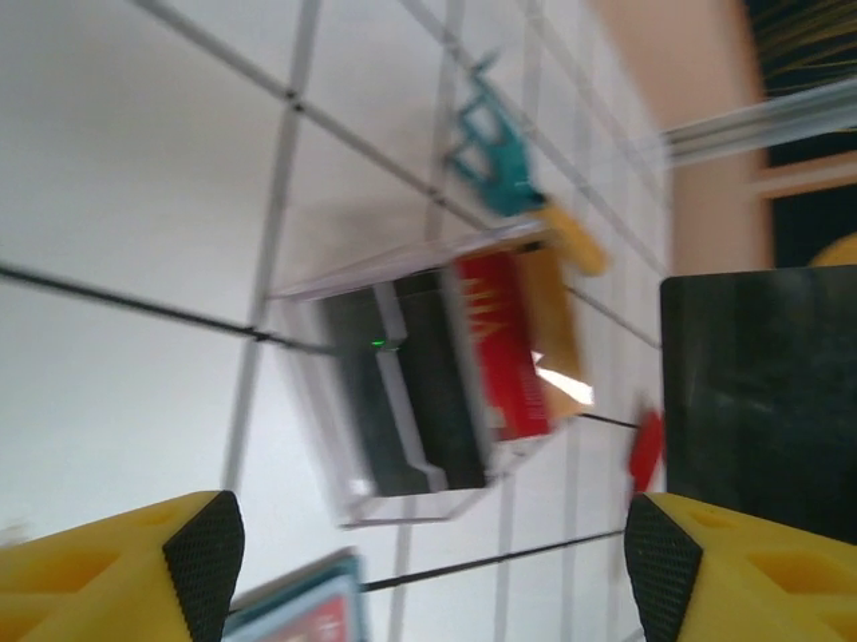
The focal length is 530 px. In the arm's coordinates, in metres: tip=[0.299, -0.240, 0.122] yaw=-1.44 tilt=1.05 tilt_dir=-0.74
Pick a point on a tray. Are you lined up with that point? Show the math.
Tray: at (322, 401)
Where the gripper would land, going straight down: (134, 462)
Offset right in the image ≈ 0.075 m
Offset up in the image ≈ 0.017 m
Image right, in the arm's axes = (cos(yaw), sin(yaw)) = (cos(-1.44), sin(-1.44)) = (0.130, -0.991)
Image up, in the arm's axes = (-sin(yaw), cos(yaw)) = (0.991, 0.130)
Move = offset right × image right + offset up × image up = 0.075 × (0.130, -0.991) + 0.017 × (0.991, 0.130) = (0.027, -0.072) m
Goal = tip + move = (0.299, -0.240) + (0.027, -0.072) = (0.326, -0.312) m
Distance to move = √(0.027² + (-0.072)²) = 0.077 m
Lined up (within 0.02 m)? 0.077 ≥ 0.02, so no
